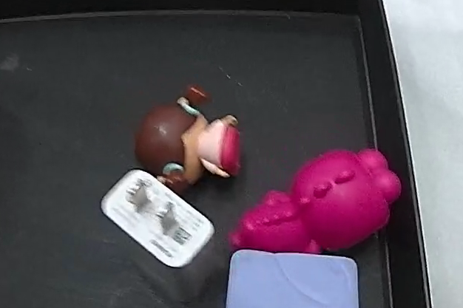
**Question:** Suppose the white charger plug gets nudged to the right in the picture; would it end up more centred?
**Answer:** Yes

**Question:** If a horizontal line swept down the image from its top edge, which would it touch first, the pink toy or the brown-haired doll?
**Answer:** The brown-haired doll

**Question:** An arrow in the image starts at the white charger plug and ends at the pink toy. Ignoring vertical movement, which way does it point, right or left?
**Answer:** Right

